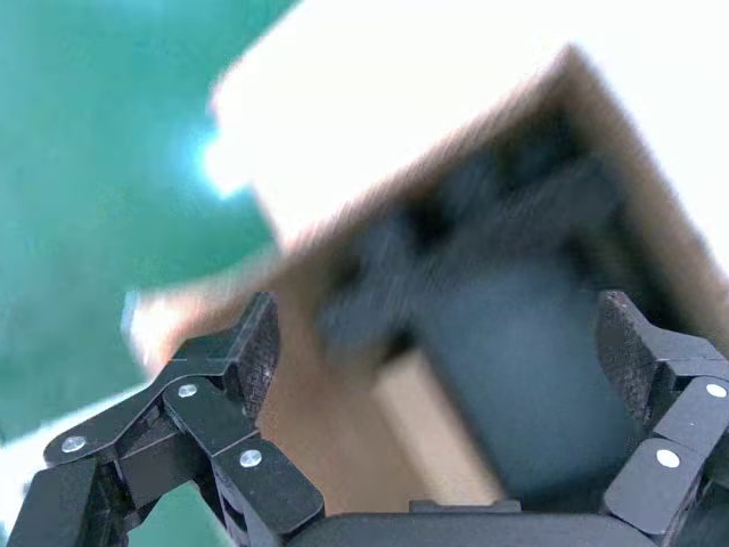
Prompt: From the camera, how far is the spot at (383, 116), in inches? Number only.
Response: 16.6

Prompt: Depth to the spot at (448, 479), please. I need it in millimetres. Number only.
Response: 467

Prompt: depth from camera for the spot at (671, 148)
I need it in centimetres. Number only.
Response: 35.3

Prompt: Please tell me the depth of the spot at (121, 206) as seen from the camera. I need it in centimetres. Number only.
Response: 53.2

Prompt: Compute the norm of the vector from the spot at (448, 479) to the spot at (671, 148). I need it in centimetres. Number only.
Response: 34.5

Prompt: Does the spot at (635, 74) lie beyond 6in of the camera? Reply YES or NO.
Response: YES.

